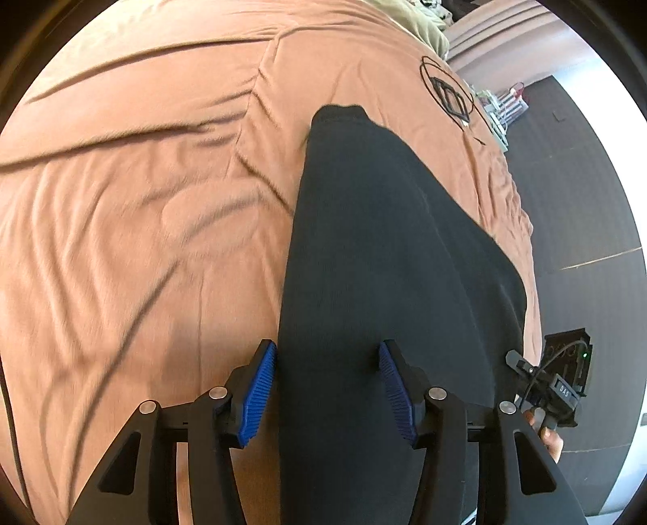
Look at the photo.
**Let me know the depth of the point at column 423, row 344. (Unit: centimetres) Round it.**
Roughly 14 cm.

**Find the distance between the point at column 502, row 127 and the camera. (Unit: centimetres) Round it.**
Roughly 109 cm.

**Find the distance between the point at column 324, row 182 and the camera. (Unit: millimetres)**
Roughly 136 mm.

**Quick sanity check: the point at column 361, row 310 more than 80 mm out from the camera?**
Yes.

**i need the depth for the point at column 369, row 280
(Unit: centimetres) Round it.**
Roughly 13 cm.

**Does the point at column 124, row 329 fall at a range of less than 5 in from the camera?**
Yes.

